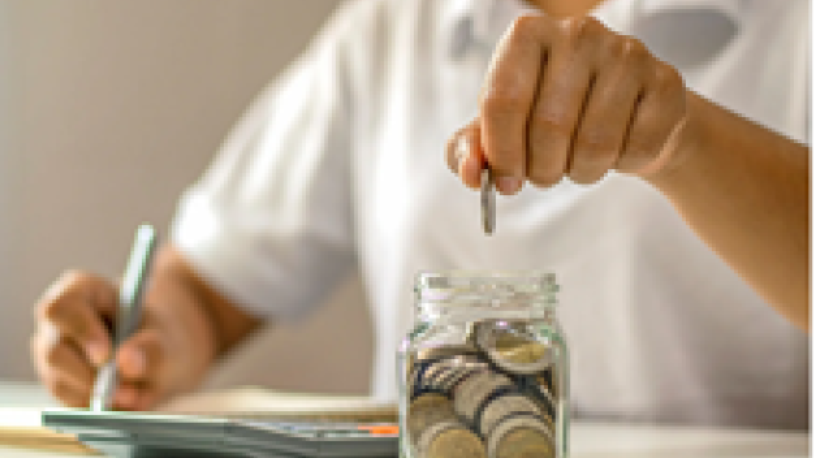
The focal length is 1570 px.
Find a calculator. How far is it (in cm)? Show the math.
Pixel: (232, 441)
Opposite edges: (44, 423), (396, 452)
Apparent size = √((396 - 44)² + (452 - 423)²) = 353 px
True size ≈ 14.1 cm
Depth = focal length · true size / apparent size = 1570 · 14.1 / 353 = 62.7 cm
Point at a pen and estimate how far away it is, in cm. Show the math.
Pixel: (125, 312)
Opposite edges: (99, 410), (150, 225)
Apparent size = √((150 - 99)² + (410 - 225)²) = 192 px
True size ≈ 11.0 cm
Depth = focal length · true size / apparent size = 1570 · 11.0 / 192 = 89.9 cm
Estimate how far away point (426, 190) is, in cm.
110.0
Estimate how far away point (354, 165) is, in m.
1.21
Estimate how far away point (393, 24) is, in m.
1.18
